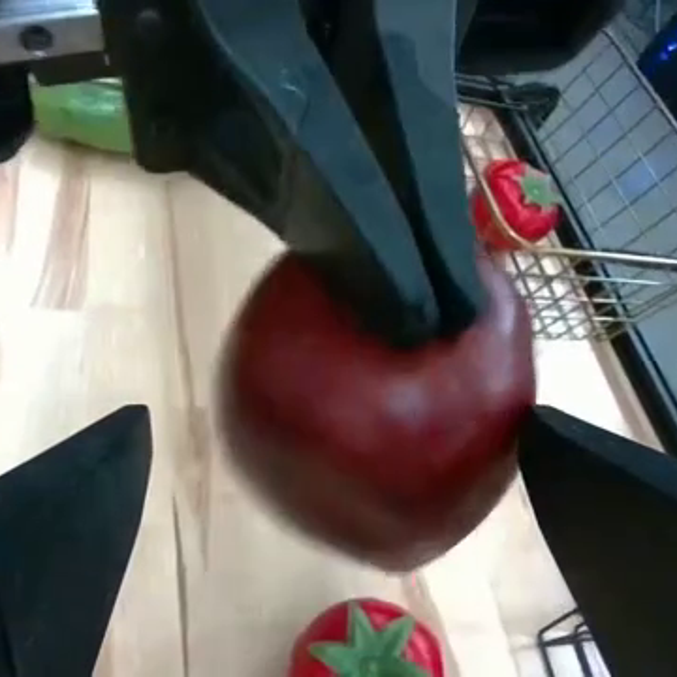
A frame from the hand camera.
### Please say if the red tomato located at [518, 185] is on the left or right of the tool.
right

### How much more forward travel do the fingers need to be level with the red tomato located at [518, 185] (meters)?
0.385 m

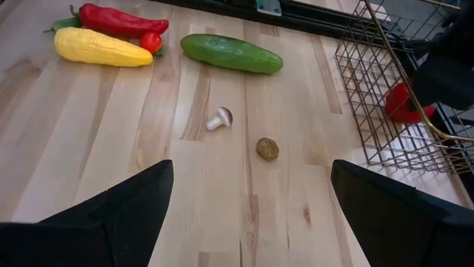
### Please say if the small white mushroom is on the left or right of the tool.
left

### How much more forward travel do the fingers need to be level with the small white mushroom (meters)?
0.210 m

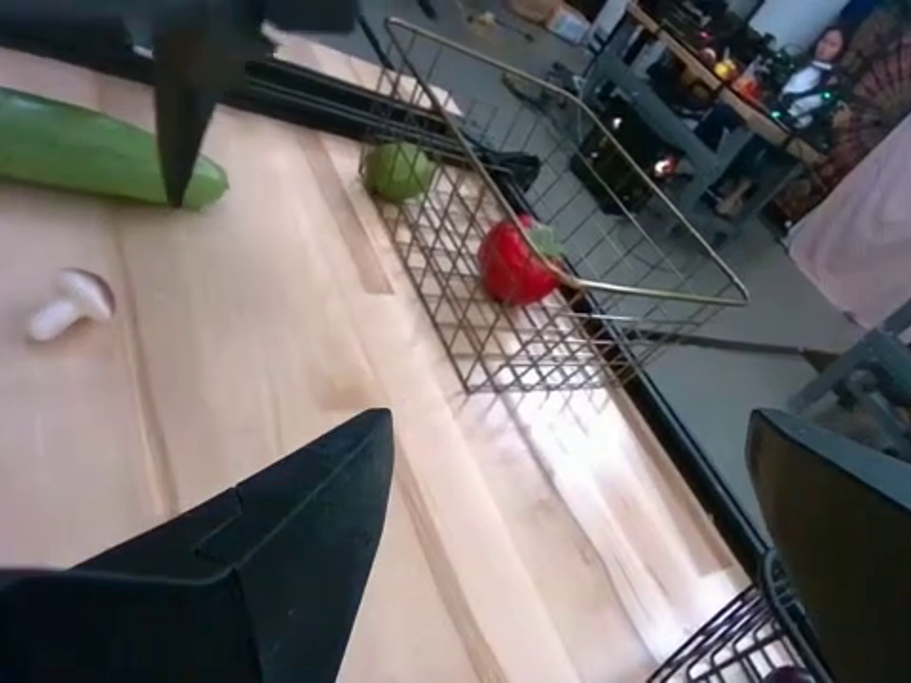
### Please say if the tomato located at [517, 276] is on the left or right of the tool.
left

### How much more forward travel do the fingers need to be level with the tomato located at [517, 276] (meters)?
0.366 m

